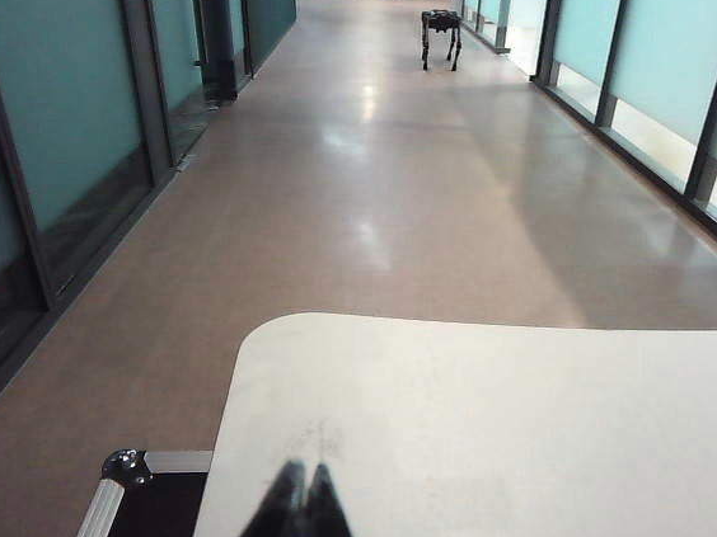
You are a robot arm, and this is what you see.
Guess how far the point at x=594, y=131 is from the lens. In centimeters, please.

Approximately 342.7 cm.

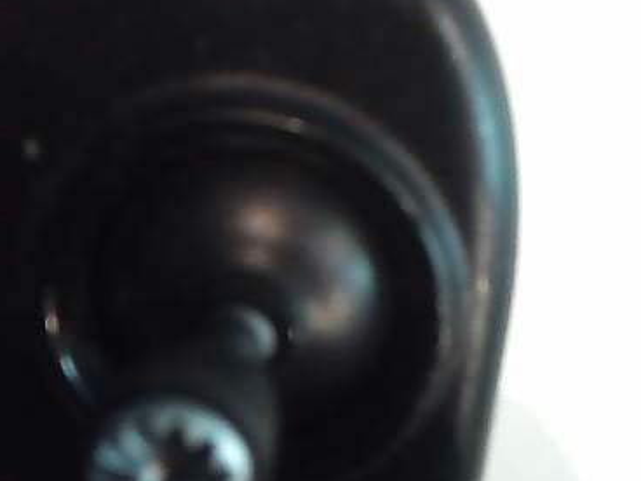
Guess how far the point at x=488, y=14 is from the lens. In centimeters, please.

Approximately 9.0 cm.

